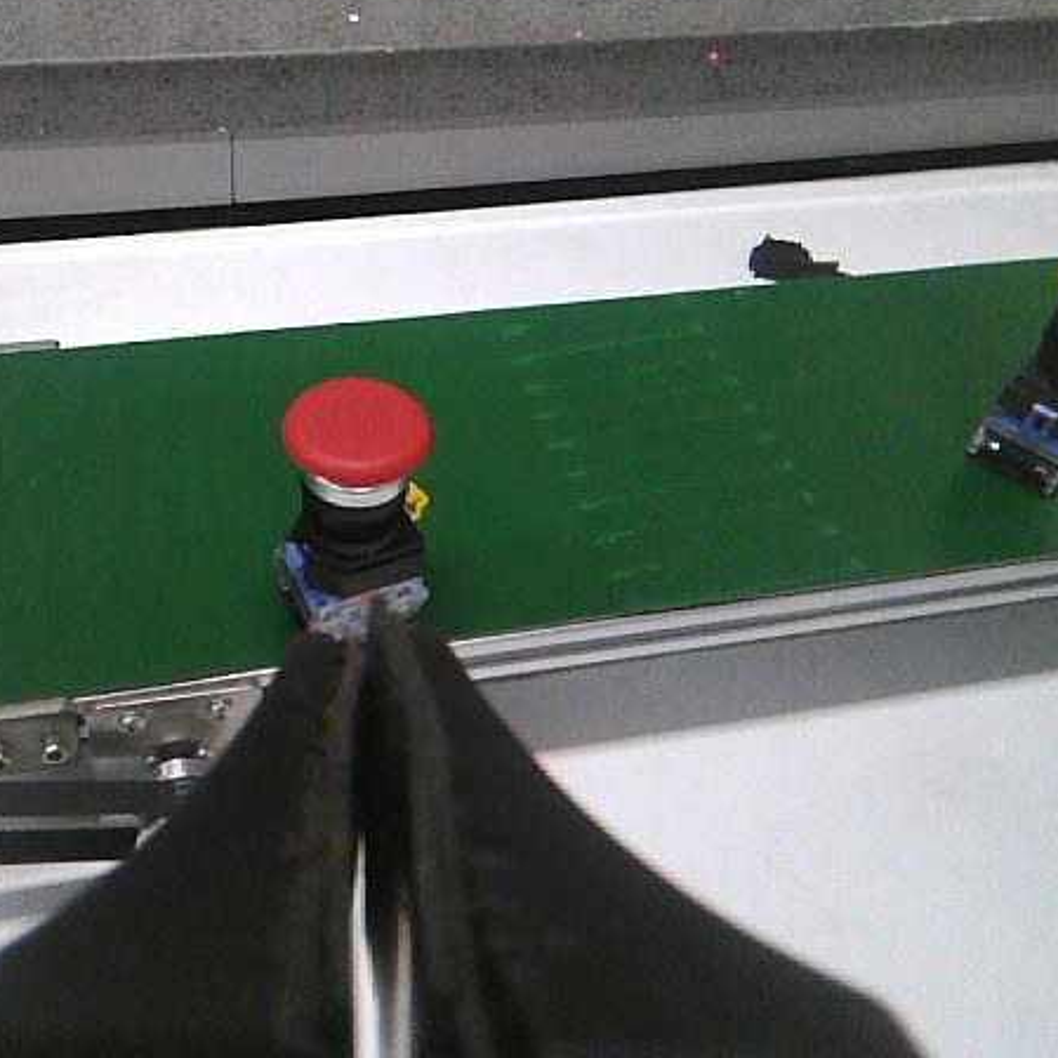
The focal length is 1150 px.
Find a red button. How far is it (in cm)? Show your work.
Position in the image: (356, 432)
Edges: (283, 432), (432, 432)
Size in the image = 432 − 283 = 149 px
Real size ≈ 3.8 cm
Distance from the camera = focal length × real size / size in the image = 1150 × 3.8 / 149 = 29.3 cm
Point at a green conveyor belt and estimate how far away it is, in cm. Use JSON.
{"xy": [43, 521], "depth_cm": 36.4}
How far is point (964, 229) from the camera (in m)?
0.631
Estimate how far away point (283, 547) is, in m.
0.329
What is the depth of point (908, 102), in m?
0.635
